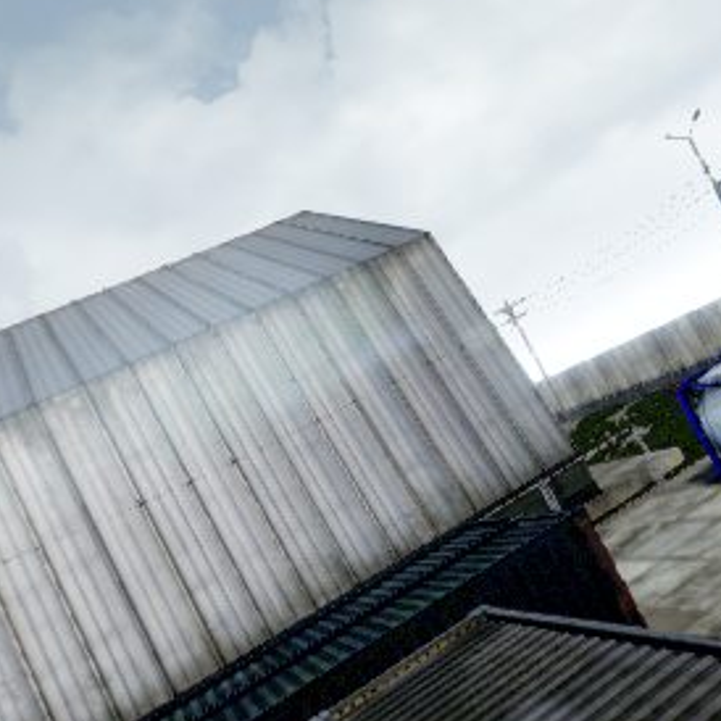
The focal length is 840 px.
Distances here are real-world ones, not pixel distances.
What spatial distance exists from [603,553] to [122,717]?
51.1 ft

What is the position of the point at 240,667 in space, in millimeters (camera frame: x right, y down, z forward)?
(-2216, 5934, 16790)

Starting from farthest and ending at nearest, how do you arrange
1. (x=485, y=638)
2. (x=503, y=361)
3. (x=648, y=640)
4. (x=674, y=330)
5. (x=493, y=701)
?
1. (x=674, y=330)
2. (x=503, y=361)
3. (x=485, y=638)
4. (x=493, y=701)
5. (x=648, y=640)

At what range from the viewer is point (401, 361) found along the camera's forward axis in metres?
28.7

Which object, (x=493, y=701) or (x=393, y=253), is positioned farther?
(x=393, y=253)

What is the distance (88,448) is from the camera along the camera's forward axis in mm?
26343

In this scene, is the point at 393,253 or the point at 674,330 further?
the point at 674,330

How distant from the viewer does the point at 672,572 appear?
58.8ft

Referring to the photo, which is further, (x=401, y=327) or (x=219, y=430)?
(x=401, y=327)

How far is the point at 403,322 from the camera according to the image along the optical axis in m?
29.4

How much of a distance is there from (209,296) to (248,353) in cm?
521

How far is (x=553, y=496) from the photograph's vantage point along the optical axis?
976 inches

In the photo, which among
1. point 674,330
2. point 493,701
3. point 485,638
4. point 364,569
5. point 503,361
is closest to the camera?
point 493,701

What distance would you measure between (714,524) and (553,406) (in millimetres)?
44865

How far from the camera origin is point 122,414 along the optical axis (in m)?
26.9

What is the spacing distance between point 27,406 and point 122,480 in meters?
3.74

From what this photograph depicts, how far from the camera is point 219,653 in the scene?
2433 cm

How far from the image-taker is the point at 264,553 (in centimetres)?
2559

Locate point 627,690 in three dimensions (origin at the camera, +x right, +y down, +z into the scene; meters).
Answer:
(2.15, 2.63, 6.59)

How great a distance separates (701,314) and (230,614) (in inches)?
1242

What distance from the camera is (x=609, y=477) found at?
29.4 metres

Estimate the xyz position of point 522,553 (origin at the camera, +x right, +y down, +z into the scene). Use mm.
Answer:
(2628, 3081, 13271)

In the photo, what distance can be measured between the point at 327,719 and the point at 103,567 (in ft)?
54.0
